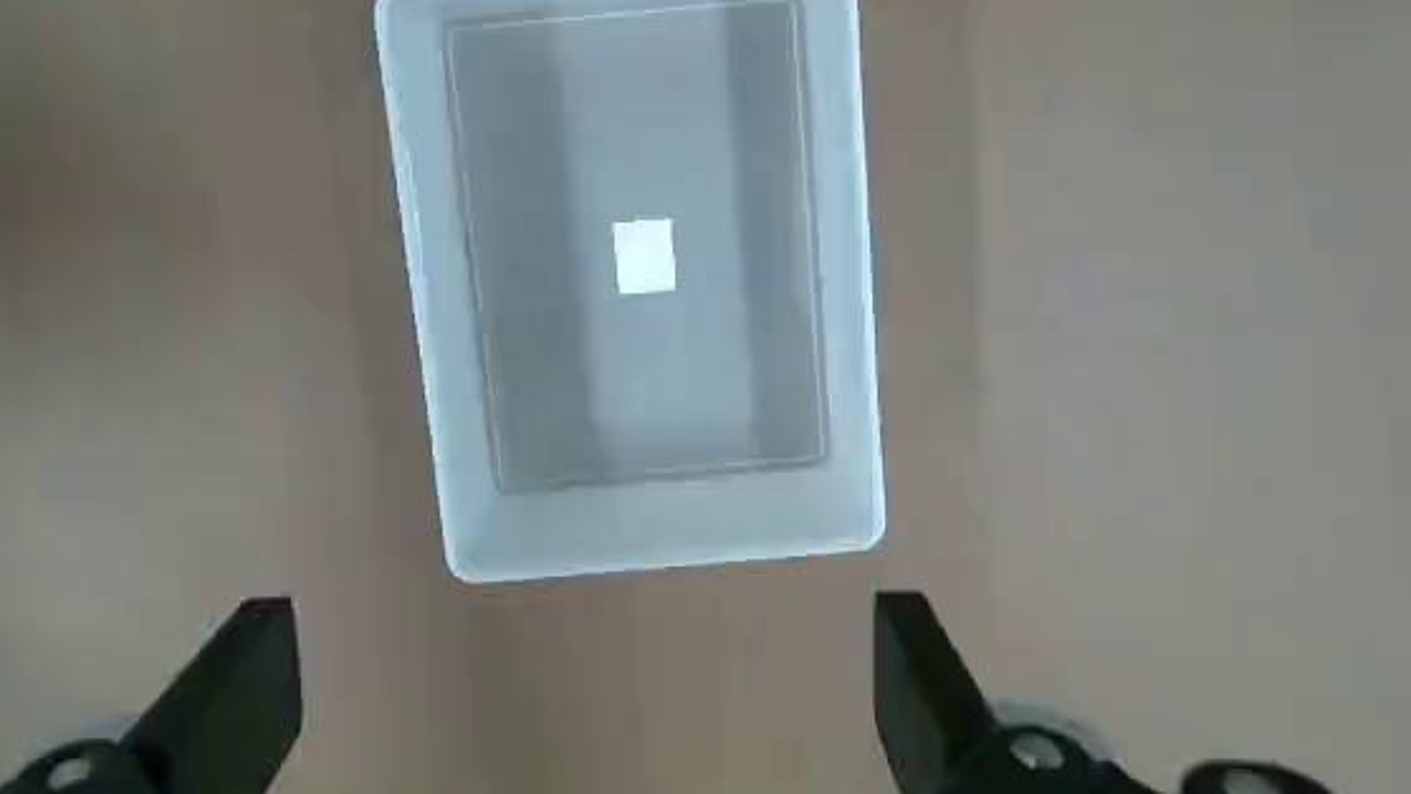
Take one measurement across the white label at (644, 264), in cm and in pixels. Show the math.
Actual size ≈ 4.4 cm
Edges: (641, 221), (647, 291)
Apparent size = √((647 − 641)² + (291 − 221)²) = 70 px
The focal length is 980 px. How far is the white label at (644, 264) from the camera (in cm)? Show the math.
Distance from the camera = focal length × actual size / apparent size = 980 × 4.4 / 70 = 61.6 cm
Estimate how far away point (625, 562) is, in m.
0.537
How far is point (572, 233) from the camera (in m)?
0.607
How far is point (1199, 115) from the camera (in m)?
0.590
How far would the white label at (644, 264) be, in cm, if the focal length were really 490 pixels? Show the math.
Distance from the camera = focal length × actual size / apparent size = 490 × 4.4 / 70 = 30.8 cm
